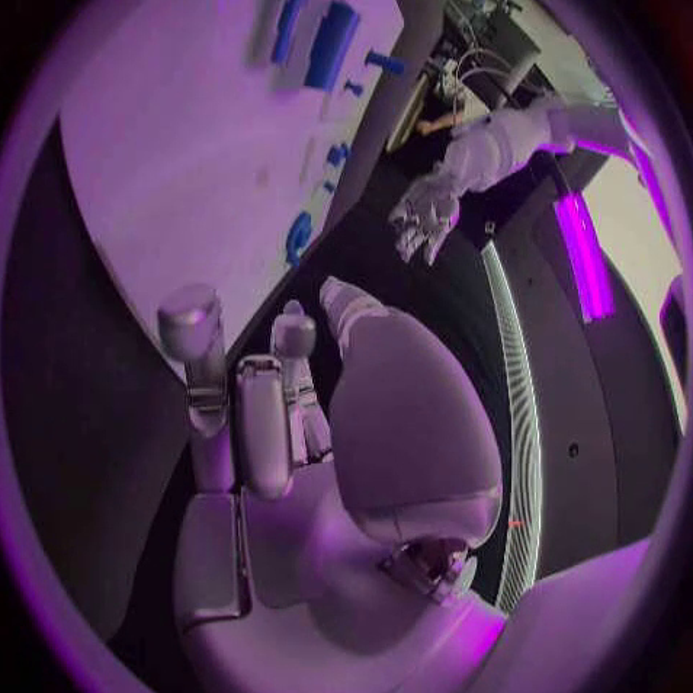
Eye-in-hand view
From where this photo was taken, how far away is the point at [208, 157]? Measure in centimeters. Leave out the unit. 7.5
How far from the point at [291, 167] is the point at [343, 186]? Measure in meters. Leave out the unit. 0.288
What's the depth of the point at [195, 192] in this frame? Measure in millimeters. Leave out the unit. 80
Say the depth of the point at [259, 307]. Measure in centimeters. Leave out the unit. 29.6
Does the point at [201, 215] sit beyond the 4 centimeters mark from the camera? Yes.
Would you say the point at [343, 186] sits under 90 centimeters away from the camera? Yes.
